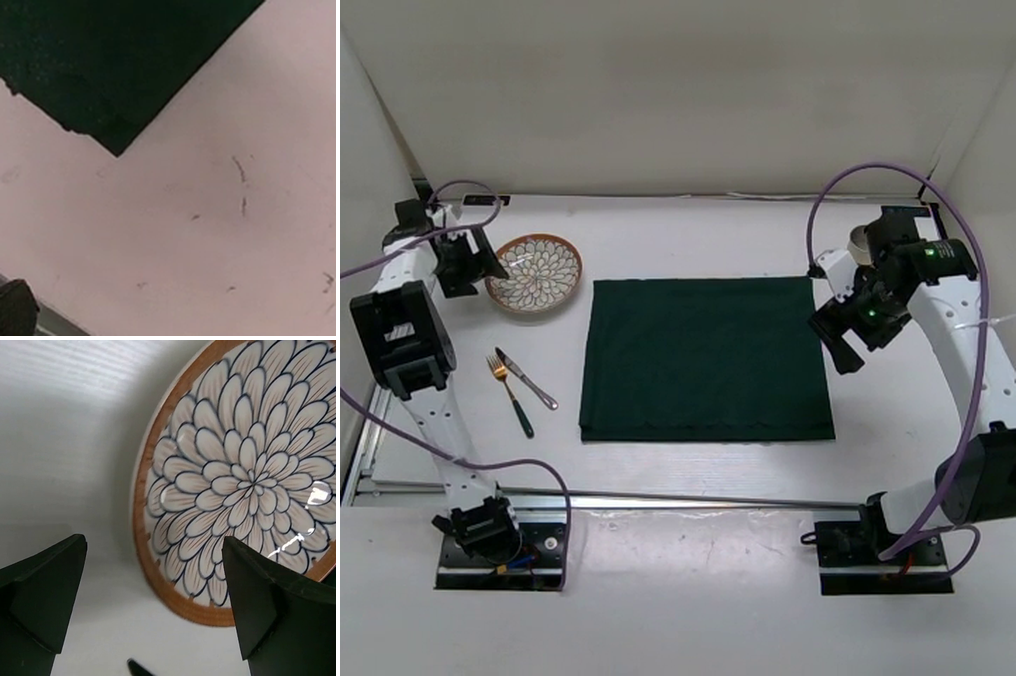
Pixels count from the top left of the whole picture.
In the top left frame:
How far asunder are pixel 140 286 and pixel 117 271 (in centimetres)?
1.6

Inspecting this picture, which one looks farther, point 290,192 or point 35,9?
point 290,192

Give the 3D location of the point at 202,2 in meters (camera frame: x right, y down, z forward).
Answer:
(0.015, -0.069, 0.282)

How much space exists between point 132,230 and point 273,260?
3.10 inches

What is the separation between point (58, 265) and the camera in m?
0.37

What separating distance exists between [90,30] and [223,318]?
0.596 ft

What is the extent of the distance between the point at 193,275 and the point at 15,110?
0.13 metres

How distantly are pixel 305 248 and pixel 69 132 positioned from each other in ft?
0.45

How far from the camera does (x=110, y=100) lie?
0.30 meters

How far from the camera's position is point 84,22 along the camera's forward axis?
291 millimetres

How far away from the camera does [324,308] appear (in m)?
0.37

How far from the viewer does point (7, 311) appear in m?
0.14

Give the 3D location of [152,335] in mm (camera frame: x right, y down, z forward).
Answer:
(-9, 100, 388)

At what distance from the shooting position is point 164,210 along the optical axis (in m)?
0.35

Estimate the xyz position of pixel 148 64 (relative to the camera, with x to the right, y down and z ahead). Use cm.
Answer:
(-0.8, -4.5, 29.7)

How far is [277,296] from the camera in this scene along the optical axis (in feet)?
1.20

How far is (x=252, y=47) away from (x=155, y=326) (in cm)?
17.7

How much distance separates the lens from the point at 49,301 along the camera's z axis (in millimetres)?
383

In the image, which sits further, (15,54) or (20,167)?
(20,167)

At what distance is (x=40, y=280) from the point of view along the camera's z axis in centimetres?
37.5
